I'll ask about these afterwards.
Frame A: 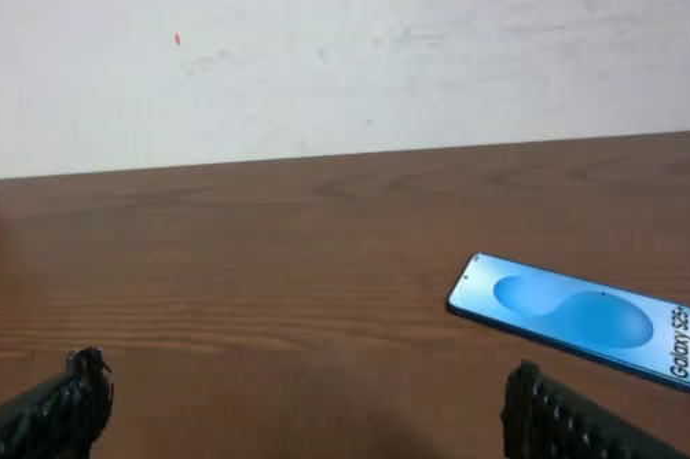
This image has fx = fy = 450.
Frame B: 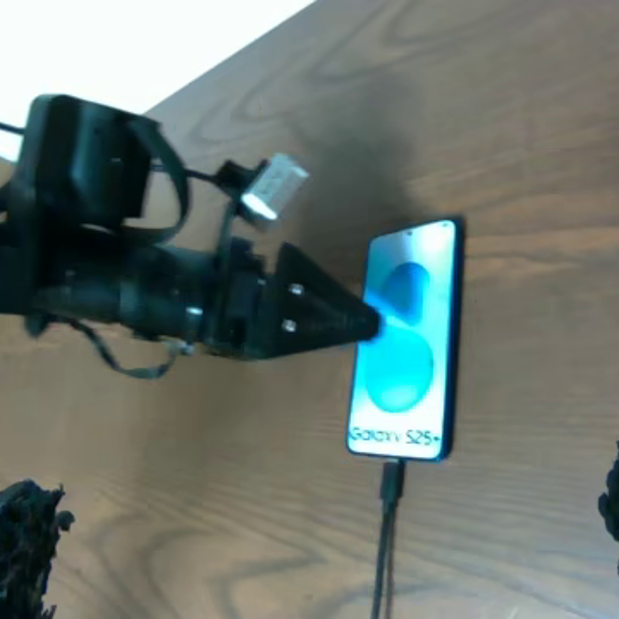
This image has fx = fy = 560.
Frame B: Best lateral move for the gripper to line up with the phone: right.
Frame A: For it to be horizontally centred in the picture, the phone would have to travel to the left.
